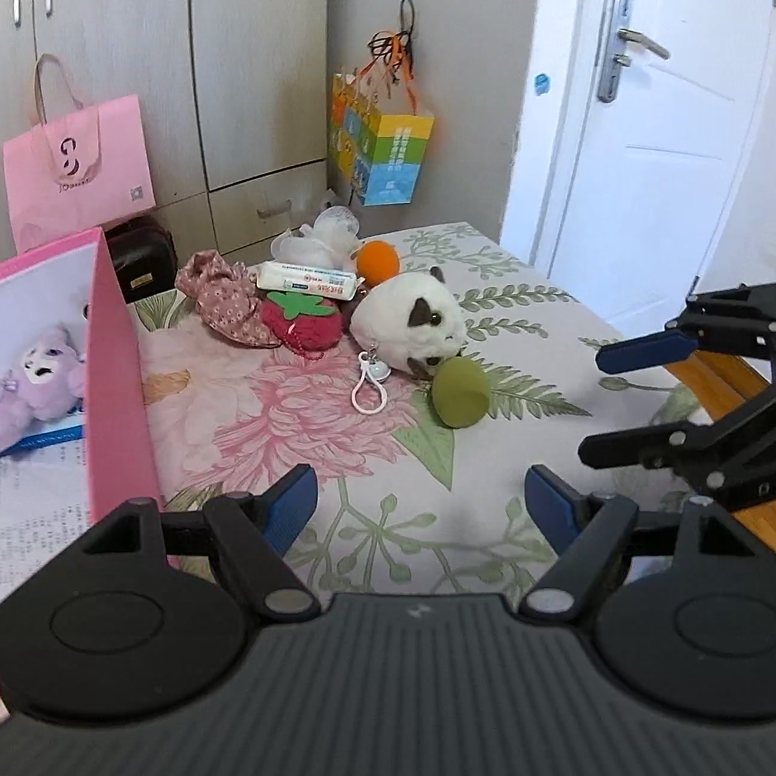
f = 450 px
Tell me if the white plush animal located at (412,322) would slide into a 200 mm opening without touching the sides. Return a boolean.
True

To pick up the olive-green egg-shaped sponge, how wide is it across?
About 39 mm.

Out of the pink paper bag and the white plush animal located at (412,322), which one is the farther away?
The pink paper bag.

Please tell me the depth of the olive-green egg-shaped sponge as seen from the camera.
About 289 mm.

How far apart are the olive-green egg-shaped sponge located at (459,389) and the white plush animal located at (412,322) in real space, point to point?
About 54 mm.

